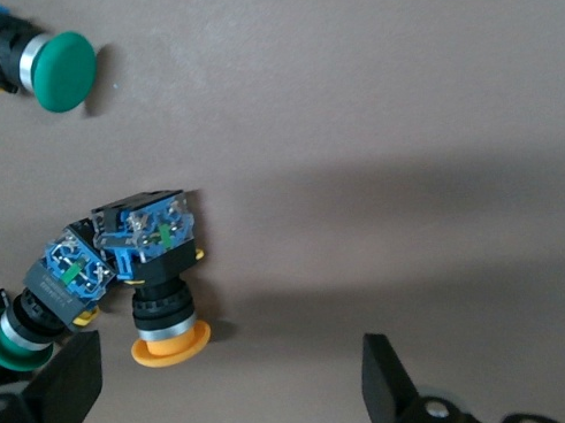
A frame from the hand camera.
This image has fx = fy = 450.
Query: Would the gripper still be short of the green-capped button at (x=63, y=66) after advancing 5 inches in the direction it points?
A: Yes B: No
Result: B
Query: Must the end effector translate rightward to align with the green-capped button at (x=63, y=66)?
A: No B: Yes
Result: A
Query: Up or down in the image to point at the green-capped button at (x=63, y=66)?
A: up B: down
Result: A
